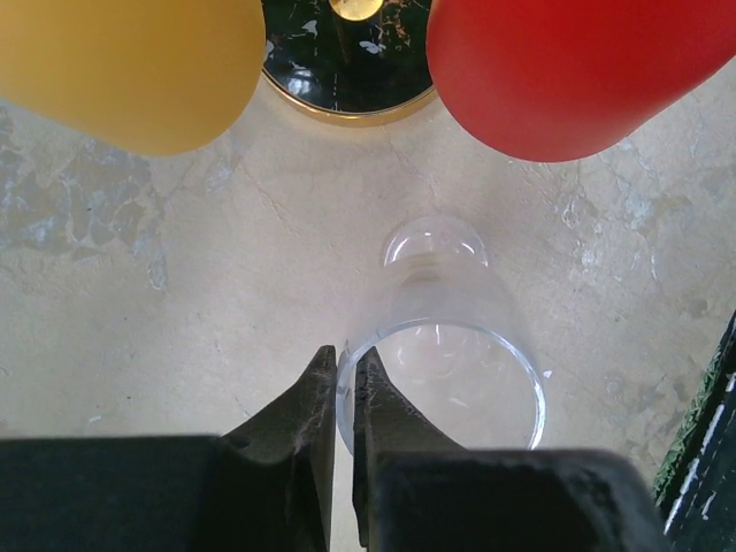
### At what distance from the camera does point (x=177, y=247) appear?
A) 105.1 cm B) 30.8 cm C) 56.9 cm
B

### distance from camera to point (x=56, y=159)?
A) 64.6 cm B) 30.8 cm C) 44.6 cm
B

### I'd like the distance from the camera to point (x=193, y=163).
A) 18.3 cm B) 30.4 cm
B

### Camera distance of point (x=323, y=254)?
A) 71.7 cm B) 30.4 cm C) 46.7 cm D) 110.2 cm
B

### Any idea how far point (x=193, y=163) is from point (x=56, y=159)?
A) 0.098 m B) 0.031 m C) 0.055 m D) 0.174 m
A

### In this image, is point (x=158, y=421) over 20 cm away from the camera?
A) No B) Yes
B

